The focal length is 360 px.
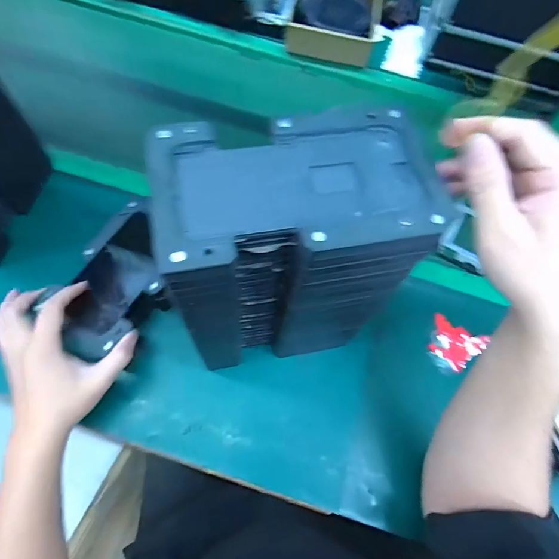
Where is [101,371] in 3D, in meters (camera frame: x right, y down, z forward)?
(-0.183, 0.095, 0.371)

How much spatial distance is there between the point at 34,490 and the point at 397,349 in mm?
416

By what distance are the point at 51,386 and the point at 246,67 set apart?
650mm

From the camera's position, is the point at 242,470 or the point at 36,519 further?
the point at 242,470

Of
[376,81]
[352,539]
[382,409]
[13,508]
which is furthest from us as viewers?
[376,81]

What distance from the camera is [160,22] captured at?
2.299ft

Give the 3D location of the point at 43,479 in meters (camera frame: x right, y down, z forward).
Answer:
(-0.223, 0.188, 0.341)

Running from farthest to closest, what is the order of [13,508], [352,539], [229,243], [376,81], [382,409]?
[376,81], [382,409], [352,539], [13,508], [229,243]

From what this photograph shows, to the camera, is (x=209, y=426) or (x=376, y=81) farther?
(x=376, y=81)

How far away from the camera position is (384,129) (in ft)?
0.859

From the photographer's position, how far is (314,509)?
392mm

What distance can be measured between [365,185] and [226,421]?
32.0 centimetres

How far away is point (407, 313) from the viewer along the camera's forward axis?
0.480 m

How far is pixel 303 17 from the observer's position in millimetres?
683

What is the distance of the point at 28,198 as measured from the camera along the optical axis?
0.513 metres

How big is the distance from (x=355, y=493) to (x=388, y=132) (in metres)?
0.371

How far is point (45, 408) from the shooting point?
0.348m

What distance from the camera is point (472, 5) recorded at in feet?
1.875

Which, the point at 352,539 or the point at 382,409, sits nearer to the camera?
the point at 352,539

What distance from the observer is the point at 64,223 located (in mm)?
567

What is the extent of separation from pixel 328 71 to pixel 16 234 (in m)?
0.601

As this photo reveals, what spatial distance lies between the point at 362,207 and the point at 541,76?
2.284ft

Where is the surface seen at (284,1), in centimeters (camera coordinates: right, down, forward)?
(1.0, -55.5, 72.2)
